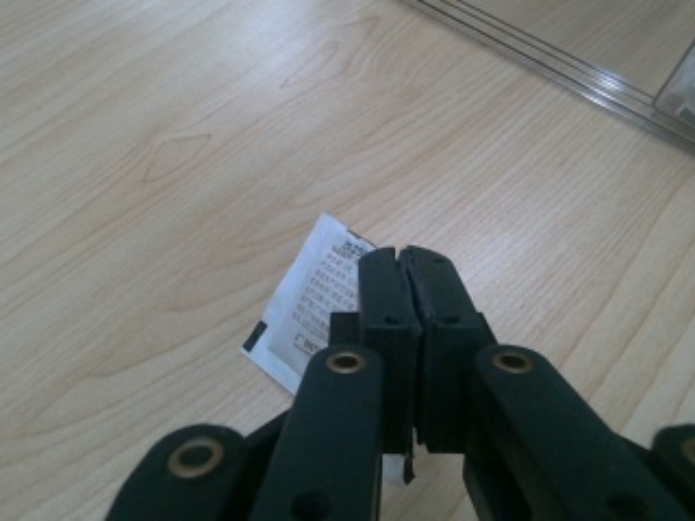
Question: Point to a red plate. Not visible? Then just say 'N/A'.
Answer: N/A

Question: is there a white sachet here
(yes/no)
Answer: yes

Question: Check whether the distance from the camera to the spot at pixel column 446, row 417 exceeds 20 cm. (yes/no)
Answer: no

